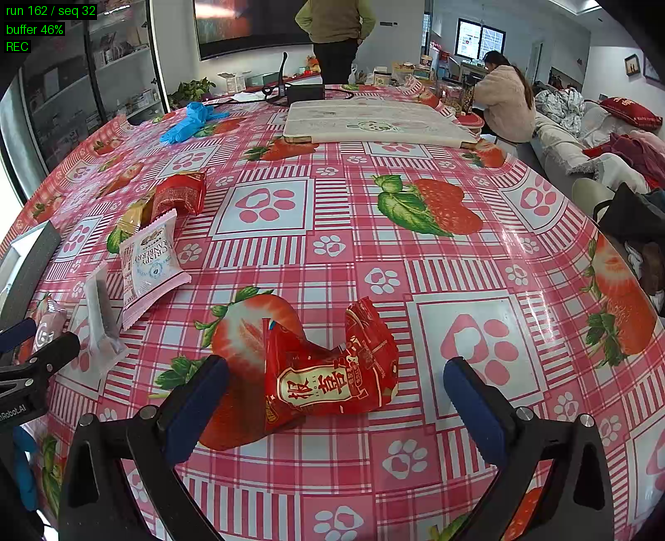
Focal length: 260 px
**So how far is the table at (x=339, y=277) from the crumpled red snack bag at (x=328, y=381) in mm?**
The Euclidean distance from the table at (x=339, y=277) to the crumpled red snack bag at (x=328, y=381) measures 70 mm.

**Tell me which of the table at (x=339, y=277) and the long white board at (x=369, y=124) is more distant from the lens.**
Of the table at (x=339, y=277) and the long white board at (x=369, y=124), the one sitting further away is the long white board.

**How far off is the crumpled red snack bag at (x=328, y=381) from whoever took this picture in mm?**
The distance between the lens and the crumpled red snack bag at (x=328, y=381) is 86 mm.

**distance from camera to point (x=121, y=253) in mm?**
Looking through the camera, point (x=121, y=253) is about 145 mm away.

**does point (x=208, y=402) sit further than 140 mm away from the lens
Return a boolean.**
False

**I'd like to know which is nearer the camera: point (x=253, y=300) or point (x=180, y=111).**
The nearer to the camera, of point (x=253, y=300) and point (x=180, y=111), is point (x=253, y=300).

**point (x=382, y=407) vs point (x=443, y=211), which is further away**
Of point (x=382, y=407) and point (x=443, y=211), the one farther from the camera is point (x=443, y=211).

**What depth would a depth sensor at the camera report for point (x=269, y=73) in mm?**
In camera coordinates, point (x=269, y=73) has a depth of 1850 mm.

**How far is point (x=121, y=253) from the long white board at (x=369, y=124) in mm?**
Going straight from point (x=121, y=253) to the long white board at (x=369, y=124) covers 296 mm.

